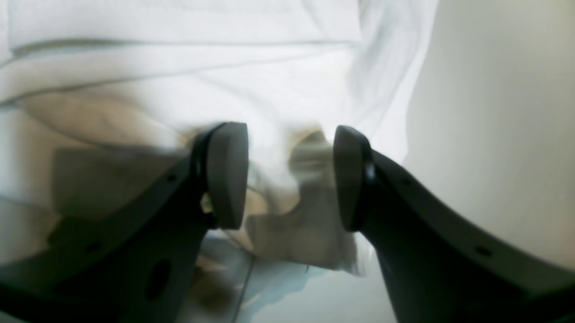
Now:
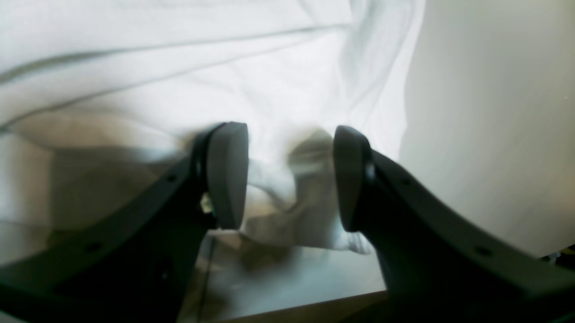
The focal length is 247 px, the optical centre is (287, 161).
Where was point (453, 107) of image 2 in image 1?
hidden
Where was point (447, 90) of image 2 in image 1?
hidden
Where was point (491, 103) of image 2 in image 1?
hidden
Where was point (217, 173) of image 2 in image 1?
on the gripper
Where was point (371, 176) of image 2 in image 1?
on the gripper
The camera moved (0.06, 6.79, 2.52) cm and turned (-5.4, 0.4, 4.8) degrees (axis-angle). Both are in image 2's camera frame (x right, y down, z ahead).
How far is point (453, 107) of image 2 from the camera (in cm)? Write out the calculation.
In image 1: hidden, so can't triangulate
Estimated depth ~ 16.4 cm
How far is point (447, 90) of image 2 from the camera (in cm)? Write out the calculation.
In image 1: hidden, so can't triangulate
Estimated depth ~ 15.7 cm
